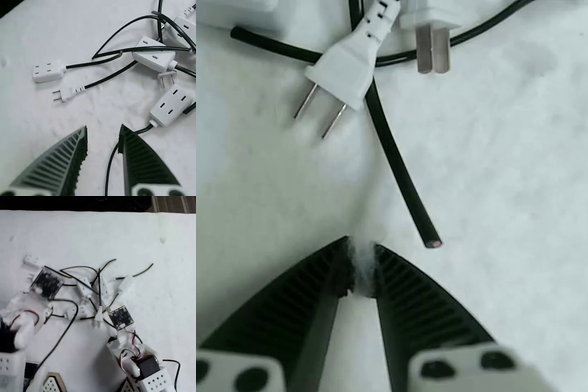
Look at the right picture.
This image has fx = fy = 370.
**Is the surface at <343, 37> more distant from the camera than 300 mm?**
No

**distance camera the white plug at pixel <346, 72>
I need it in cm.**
13.1 cm

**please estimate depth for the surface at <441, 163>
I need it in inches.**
5.4 in

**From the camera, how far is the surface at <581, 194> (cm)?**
13.9 cm

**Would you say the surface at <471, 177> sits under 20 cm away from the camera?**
Yes

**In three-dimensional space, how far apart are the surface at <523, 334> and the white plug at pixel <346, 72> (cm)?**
11.2 cm

